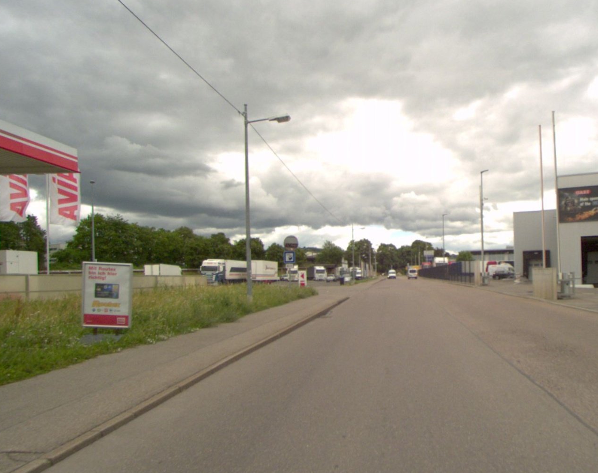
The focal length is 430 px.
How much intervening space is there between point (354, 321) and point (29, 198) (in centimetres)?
2909

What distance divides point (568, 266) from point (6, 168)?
1440 inches

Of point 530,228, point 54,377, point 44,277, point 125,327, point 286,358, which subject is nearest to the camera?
point 54,377

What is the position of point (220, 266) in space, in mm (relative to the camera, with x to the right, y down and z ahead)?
(-9996, 4451, 64154)

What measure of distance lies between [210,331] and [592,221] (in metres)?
34.1

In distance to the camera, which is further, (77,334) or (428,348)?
(77,334)

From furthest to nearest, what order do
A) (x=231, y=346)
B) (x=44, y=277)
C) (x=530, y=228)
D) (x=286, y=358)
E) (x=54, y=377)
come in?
(x=530, y=228) > (x=44, y=277) > (x=231, y=346) > (x=286, y=358) > (x=54, y=377)

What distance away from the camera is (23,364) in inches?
284

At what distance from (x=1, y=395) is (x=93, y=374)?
1.22 metres

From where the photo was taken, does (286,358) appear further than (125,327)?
No

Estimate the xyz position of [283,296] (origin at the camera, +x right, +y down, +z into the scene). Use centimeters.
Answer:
(-51, 283, 2057)

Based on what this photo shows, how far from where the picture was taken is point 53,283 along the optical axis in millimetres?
15787

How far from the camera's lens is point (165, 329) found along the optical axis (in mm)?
10782

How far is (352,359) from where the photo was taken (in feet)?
26.0

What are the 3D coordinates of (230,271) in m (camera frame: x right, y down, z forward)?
(-9.17, 5.49, 67.28)

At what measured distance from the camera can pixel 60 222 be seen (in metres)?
34.9

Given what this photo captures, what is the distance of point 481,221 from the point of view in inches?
1287

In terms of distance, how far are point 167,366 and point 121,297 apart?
2031 millimetres

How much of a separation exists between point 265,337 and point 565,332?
24.6 feet

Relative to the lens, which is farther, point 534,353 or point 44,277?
point 44,277

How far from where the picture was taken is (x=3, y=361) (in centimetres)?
711

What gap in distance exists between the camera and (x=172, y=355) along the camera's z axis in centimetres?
896

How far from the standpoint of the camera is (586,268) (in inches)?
1471
